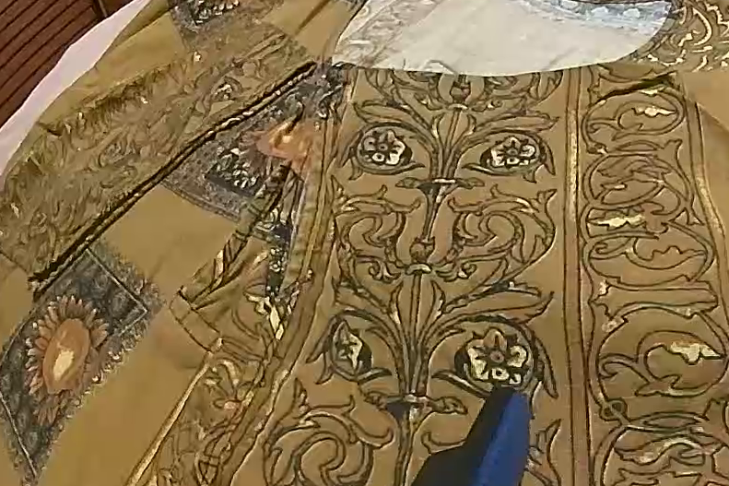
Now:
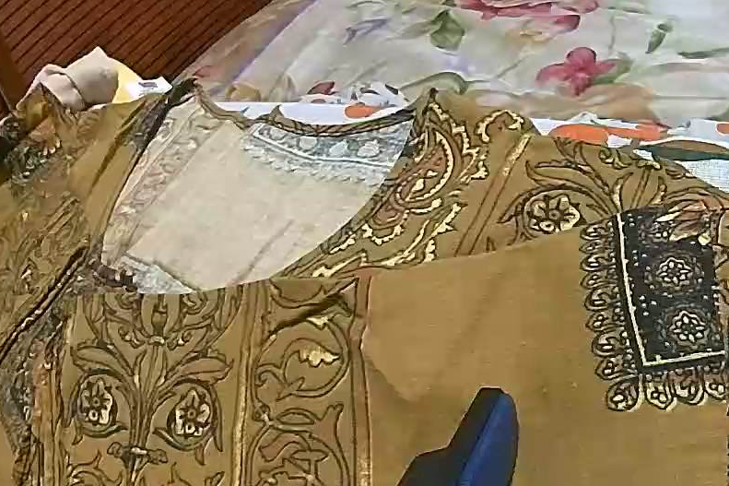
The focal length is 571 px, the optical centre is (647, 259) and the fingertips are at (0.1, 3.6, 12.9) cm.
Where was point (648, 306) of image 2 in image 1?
out of view
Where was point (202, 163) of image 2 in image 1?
[451, 11]
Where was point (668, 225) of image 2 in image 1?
out of view
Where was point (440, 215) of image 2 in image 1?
[717, 52]
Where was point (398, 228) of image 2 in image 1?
[680, 58]
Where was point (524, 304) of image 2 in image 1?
out of view
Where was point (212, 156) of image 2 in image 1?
[462, 7]
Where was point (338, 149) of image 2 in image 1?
[600, 11]
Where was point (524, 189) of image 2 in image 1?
out of view
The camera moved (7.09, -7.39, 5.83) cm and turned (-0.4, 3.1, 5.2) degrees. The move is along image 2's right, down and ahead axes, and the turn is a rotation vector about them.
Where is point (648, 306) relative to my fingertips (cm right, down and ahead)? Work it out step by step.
In image 1: out of view, so can't triangulate
Depth by eye ≈ 12.4 cm
Right of the camera = (x − centre x) × depth / focal length = (648 − 647) × 12.4 / 571 = 0.0 cm
Down from the camera = (y − centre y) × depth / focal length = (306 − 259) × 12.4 / 571 = 1.0 cm
From the fingertips = (right, down, depth) − fingertips = (0.0, 1.0, 12.4) − (0.1, 3.6, 12.9) = (-0.1, -2.6, -0.5) cm
Between the fingers? no
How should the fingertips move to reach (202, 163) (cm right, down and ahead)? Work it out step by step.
In image 1: (451, 11)
Lens distortion: too large to triangulate
Depth by eye ≈ 18.5 cm
Right of the camera ≈ -18.9 cm
Down from the camera ≈ -4.1 cm
From the fingertips = (right, down, depth) − fingertips = (-18.9, -4.1, 18.5) − (0.1, 3.6, 12.9) = (-19.0, -7.7, 5.6) cm
Between the fingers? no
